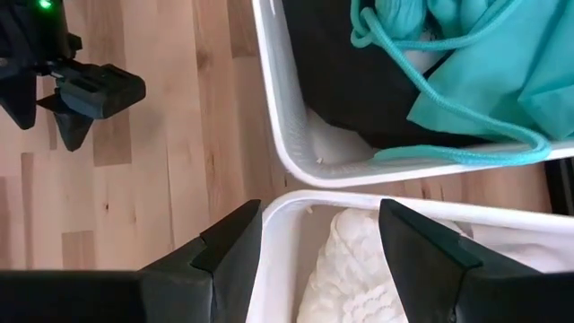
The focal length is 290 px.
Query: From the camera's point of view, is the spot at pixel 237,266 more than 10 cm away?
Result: No.
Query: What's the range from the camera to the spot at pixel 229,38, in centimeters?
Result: 36.0 cm.
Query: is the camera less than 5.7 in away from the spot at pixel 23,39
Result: No.
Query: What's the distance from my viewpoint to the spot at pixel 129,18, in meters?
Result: 0.362 m.
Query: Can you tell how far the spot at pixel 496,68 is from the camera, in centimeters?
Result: 16.7 cm.
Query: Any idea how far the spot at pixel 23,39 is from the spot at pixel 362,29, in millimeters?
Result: 245 mm.
